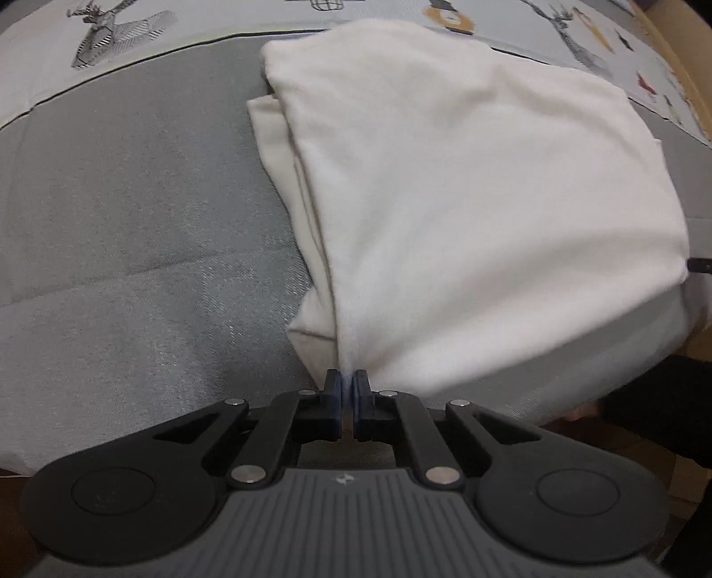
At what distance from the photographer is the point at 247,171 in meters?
0.202

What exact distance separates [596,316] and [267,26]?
1.161 ft

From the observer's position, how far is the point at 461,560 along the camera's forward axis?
38 millimetres

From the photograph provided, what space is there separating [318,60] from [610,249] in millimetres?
264

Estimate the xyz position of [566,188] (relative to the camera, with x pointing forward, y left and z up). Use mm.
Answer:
(211, -172, 87)

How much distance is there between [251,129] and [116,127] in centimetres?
11.7

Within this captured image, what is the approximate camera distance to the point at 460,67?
21.2 centimetres

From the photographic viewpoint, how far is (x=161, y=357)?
180mm

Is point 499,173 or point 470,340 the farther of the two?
point 499,173

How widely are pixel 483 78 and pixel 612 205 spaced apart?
156 mm

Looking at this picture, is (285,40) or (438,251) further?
(285,40)

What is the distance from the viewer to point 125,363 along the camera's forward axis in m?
0.176

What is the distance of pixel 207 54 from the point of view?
0.207 m

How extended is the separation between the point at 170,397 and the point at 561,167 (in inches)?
13.06

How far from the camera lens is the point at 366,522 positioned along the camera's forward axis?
48 mm

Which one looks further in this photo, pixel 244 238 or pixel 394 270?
pixel 244 238

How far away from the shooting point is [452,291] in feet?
0.554

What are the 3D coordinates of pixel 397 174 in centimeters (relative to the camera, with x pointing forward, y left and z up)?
(18.5, -2.9, 7.4)

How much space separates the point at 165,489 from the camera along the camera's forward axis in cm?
5.1

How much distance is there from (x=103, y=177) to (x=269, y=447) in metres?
0.236

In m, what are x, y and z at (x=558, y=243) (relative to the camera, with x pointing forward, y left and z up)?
(0.183, -0.136, 0.036)
